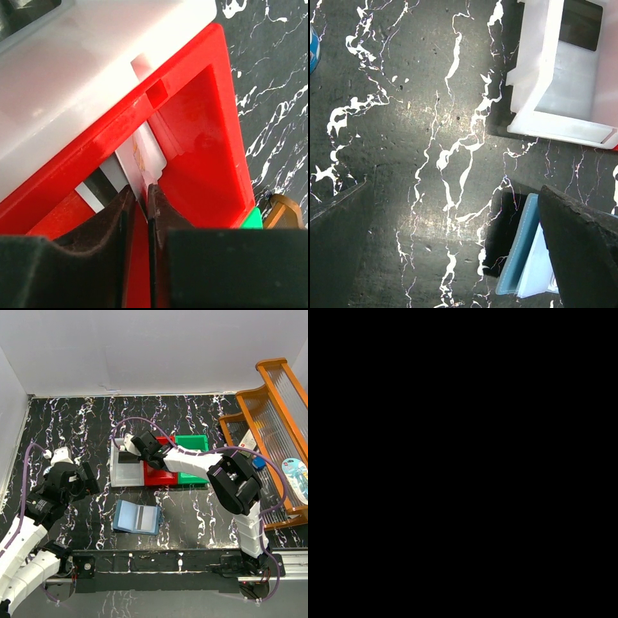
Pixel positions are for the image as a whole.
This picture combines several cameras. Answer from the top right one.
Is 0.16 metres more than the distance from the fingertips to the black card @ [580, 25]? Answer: No
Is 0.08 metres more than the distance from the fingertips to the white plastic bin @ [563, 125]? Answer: No
